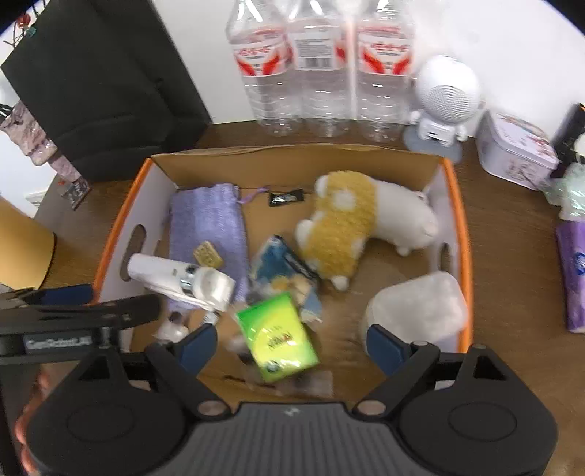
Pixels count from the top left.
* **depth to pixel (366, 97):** 26.5cm.
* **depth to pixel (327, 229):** 22.0cm.
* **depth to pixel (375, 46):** 19.2cm.
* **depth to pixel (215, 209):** 29.4cm.
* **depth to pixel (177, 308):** 26.8cm.
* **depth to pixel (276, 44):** 21.3cm.
